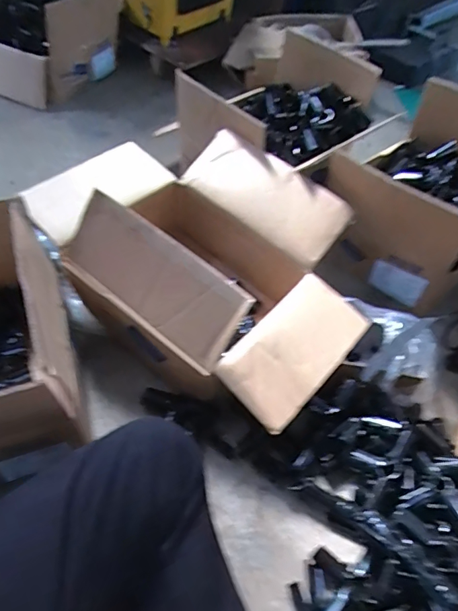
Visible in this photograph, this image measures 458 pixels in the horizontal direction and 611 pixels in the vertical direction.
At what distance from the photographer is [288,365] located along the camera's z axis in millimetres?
708

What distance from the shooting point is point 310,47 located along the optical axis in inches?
43.78

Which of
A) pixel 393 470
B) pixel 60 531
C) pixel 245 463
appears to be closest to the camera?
pixel 60 531

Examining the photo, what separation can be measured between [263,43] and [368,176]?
3.207 feet

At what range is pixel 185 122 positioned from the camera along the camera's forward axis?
1084 millimetres

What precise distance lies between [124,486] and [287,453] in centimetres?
32.3

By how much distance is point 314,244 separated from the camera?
2.675 feet

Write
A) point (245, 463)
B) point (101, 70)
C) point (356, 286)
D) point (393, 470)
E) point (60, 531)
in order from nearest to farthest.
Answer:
point (60, 531) → point (393, 470) → point (245, 463) → point (356, 286) → point (101, 70)

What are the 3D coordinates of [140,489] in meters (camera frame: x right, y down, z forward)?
(-0.094, 0.197, 0.488)

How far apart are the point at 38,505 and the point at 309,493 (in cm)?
38.6

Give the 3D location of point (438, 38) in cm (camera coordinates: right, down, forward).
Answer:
(73.2, -93.5, 165.8)

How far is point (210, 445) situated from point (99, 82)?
4.156 ft

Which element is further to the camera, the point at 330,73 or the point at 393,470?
the point at 330,73

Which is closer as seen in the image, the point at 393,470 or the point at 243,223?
the point at 393,470

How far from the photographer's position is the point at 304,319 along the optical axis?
0.754 meters

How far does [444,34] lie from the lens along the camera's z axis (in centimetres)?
167.8

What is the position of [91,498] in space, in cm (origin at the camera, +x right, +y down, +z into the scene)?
(-14.4, 20.1, 47.4)

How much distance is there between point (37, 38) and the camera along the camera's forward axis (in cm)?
142.5

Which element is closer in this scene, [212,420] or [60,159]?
[212,420]

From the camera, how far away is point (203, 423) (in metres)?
0.754

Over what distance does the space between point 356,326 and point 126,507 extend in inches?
18.56

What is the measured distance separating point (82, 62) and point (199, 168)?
863mm

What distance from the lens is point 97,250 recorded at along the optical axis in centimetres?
72.3
